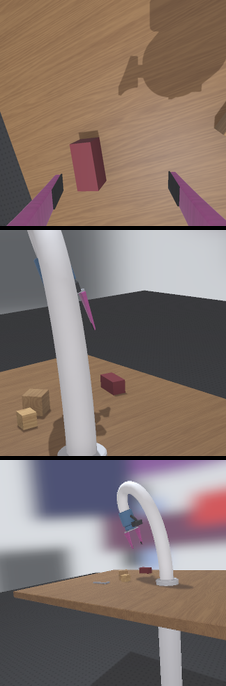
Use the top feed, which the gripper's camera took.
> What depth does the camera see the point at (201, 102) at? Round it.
25 centimeters
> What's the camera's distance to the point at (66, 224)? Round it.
33 centimeters
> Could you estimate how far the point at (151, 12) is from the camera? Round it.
26 centimeters
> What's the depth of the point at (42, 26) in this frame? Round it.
31 centimeters
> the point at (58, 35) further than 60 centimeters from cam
no
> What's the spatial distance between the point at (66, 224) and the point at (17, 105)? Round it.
23 centimeters
